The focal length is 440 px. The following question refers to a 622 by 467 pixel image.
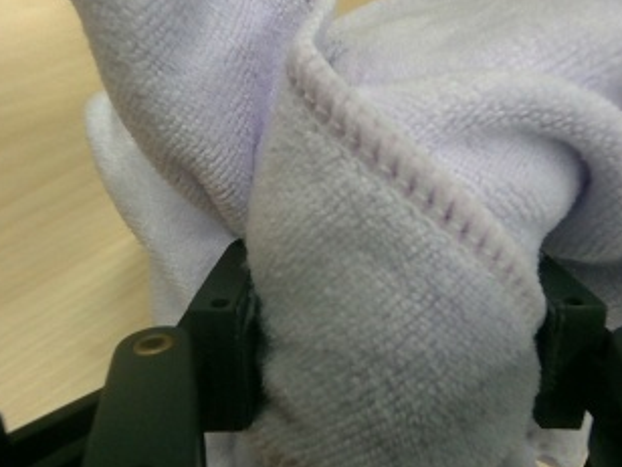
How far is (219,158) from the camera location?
89 mm

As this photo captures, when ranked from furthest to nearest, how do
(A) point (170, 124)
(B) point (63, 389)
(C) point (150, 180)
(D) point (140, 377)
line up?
(B) point (63, 389)
(C) point (150, 180)
(A) point (170, 124)
(D) point (140, 377)

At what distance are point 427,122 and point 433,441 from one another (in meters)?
0.051

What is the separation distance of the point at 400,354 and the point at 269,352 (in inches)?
0.98

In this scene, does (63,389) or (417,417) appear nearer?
(417,417)

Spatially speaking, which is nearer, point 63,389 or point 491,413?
point 491,413

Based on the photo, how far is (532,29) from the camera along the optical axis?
0.077m

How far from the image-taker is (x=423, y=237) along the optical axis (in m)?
0.065

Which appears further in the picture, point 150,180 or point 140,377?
point 150,180

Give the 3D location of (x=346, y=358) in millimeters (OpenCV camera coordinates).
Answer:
(6, 20, 70)

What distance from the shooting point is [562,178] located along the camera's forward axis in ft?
0.237

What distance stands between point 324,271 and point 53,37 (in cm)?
31.4

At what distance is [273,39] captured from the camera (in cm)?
8.8

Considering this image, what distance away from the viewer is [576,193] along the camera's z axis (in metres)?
0.076

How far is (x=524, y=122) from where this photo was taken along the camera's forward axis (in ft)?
0.225

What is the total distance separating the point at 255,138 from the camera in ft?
0.297

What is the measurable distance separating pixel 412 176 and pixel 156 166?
0.056 metres

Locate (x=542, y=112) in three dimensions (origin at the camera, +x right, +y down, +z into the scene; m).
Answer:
(0.037, -0.019, 0.068)

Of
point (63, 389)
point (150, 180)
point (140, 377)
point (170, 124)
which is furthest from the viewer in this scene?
point (63, 389)

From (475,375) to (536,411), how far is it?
0.065 ft

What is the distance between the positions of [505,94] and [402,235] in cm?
2.8

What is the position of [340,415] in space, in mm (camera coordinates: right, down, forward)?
(5, 30, 71)

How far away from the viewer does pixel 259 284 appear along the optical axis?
0.268ft
